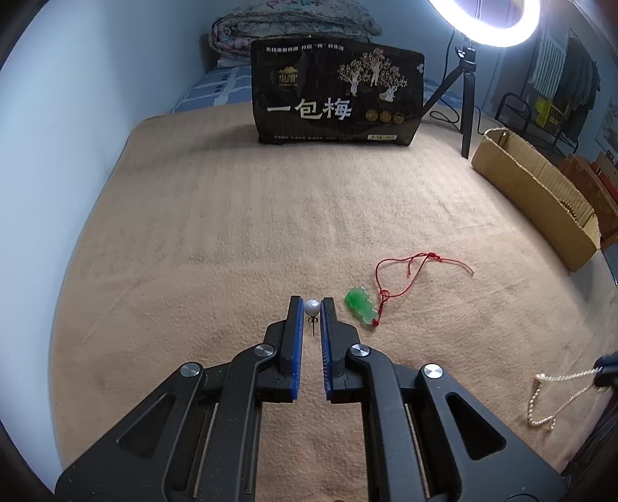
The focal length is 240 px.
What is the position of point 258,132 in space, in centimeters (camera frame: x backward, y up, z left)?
(-32.5, 16.7, 7.8)

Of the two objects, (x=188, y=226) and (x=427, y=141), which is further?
(x=427, y=141)

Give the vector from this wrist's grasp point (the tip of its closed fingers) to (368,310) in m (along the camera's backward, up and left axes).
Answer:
(-0.038, -0.014, -0.043)

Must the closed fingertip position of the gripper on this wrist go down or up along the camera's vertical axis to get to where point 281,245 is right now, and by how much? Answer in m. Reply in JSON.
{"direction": "up", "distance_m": 0.033}

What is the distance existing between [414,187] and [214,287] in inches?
9.38

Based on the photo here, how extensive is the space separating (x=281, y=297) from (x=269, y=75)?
25.9 centimetres

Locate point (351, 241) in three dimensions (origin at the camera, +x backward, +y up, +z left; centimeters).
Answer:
(-20.8, 0.2, -3.6)

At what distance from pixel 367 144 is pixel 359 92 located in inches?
3.05

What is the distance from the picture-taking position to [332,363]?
0.075 meters

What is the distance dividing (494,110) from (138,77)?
2.561 metres

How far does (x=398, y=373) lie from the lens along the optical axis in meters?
0.069

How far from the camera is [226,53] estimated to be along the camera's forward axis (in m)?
0.696

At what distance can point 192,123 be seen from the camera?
35.2cm

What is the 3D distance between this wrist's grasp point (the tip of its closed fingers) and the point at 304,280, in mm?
53

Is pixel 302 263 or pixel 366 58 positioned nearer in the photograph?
pixel 302 263

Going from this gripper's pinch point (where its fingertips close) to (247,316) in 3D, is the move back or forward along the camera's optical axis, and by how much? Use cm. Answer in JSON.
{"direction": "forward", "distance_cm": 3.3}

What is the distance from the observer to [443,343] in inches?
5.98

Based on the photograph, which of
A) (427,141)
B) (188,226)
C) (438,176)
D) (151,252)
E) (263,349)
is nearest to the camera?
(263,349)

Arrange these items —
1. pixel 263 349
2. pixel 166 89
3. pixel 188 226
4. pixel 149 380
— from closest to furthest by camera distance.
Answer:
pixel 263 349 → pixel 149 380 → pixel 188 226 → pixel 166 89

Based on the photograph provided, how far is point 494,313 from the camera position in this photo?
0.162 m

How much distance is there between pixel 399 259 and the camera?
19.5 cm

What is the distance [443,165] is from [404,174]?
0.084 meters

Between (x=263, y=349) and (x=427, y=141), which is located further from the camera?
(x=427, y=141)

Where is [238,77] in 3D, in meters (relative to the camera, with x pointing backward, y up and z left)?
(-0.628, 0.558, 0.240)

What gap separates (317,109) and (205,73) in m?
0.847

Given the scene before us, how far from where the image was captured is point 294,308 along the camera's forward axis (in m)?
0.107

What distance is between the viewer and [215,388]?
6.3 centimetres
